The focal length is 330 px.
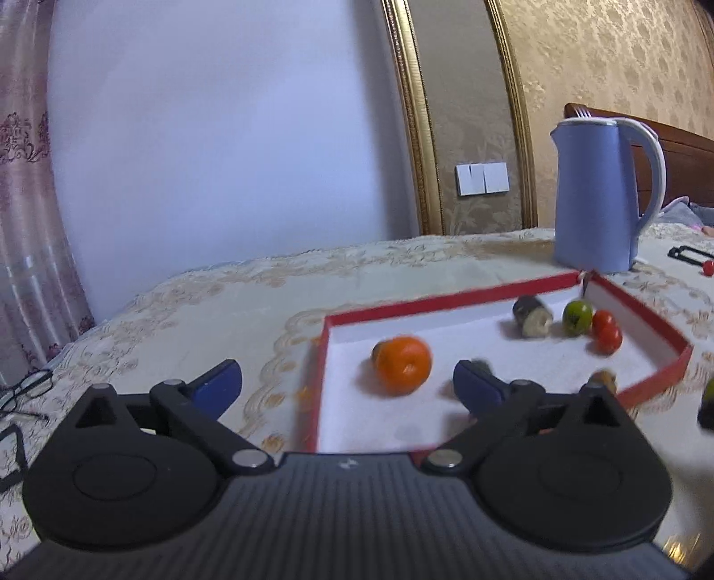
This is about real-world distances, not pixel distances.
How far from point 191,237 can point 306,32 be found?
29.41 inches

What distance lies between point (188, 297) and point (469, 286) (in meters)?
0.496

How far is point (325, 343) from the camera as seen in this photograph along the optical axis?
0.311 meters

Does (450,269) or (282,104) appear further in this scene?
(282,104)

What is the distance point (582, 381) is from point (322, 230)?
0.877 meters

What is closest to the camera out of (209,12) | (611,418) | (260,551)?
(260,551)

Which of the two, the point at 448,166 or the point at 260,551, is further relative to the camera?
the point at 448,166

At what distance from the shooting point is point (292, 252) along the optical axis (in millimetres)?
1027

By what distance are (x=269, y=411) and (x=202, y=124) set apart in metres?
0.934

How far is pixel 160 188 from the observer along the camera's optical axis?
0.916m

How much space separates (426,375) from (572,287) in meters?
0.237

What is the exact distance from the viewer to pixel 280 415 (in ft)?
0.847

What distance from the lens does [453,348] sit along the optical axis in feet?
1.010

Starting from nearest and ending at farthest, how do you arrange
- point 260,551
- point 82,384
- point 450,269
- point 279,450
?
1. point 260,551
2. point 279,450
3. point 82,384
4. point 450,269

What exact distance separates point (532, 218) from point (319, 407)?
101.0cm

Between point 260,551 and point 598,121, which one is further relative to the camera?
point 598,121

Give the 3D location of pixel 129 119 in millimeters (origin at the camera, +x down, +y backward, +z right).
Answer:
(-539, -825, -721)

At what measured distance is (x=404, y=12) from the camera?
722 mm

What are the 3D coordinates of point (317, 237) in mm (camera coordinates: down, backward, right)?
(-141, -1021, -94)

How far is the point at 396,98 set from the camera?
0.860m

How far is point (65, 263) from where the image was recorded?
2.990ft

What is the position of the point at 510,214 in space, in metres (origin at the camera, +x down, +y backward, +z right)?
(-0.218, -0.961, 0.520)

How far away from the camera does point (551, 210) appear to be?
100.0 centimetres
